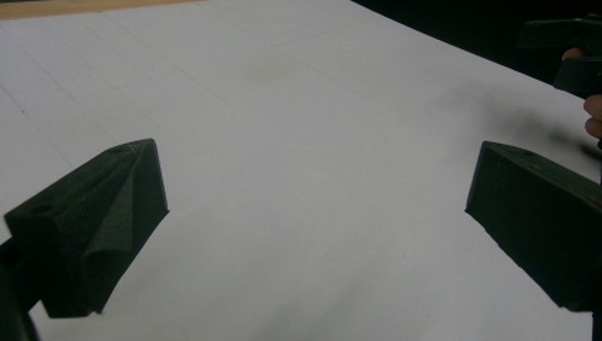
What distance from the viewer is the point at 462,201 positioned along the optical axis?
0.733ft

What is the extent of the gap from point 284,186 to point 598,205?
0.516 ft

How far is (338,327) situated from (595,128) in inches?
12.10

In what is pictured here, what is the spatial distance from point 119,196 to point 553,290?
0.321ft

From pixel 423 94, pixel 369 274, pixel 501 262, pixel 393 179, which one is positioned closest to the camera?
pixel 369 274

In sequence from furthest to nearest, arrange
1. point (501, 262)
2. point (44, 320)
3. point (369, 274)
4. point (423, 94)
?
1. point (423, 94)
2. point (501, 262)
3. point (369, 274)
4. point (44, 320)

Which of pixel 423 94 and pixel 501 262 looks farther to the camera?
pixel 423 94

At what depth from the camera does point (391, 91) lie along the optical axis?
33.1 centimetres

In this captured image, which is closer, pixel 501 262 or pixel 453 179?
pixel 501 262

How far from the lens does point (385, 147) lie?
25.5cm

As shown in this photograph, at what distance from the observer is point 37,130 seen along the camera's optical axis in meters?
0.196

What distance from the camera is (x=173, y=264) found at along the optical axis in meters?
0.149

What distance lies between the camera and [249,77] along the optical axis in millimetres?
296

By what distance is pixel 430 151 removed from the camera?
0.263m

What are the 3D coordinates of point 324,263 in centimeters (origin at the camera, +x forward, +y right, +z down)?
(16.5, 1.3, 5.0)

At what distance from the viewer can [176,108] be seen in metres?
0.239

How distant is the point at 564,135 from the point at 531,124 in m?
0.034

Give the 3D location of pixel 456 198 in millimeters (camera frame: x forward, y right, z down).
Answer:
(224, 115, 21)

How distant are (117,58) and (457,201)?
31.1cm

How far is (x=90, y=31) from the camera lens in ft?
0.996

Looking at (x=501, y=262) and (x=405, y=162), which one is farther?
(x=405, y=162)

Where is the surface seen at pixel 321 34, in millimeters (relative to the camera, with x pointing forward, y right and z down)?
(419, 30, -184)

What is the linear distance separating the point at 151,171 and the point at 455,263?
17.4cm
